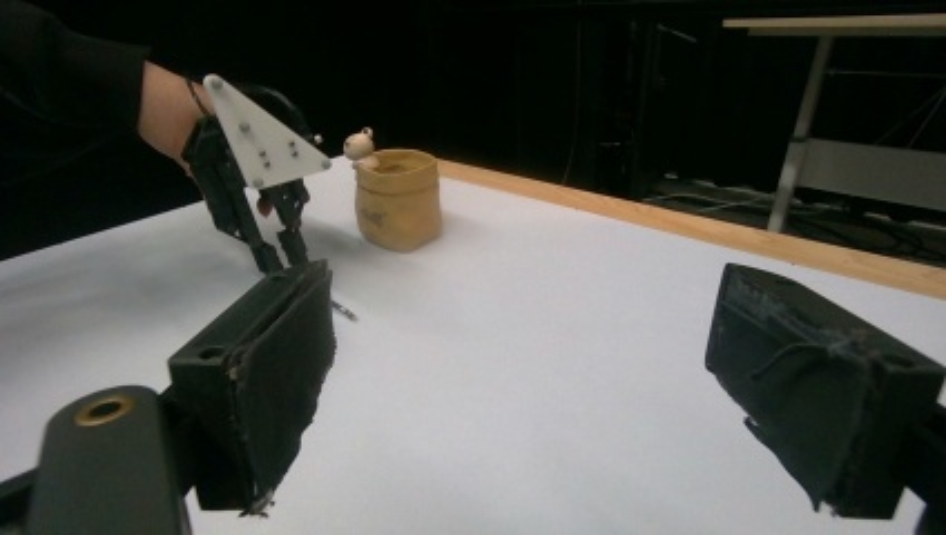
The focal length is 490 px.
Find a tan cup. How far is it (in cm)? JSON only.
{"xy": [398, 199], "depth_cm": 42.3}
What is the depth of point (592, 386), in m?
0.29
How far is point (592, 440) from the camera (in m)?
0.25
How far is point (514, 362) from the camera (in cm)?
31.0
